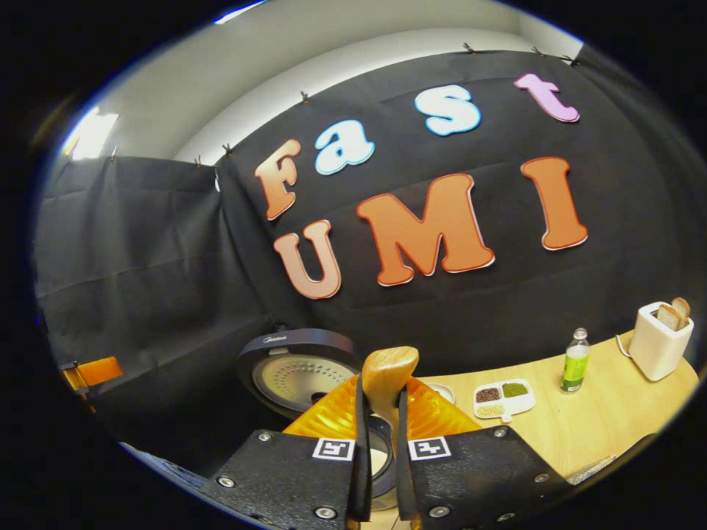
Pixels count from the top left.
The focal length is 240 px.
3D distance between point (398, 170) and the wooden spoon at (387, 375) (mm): 707
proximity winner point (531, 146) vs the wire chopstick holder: No wire chopstick holder in this image
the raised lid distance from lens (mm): 331
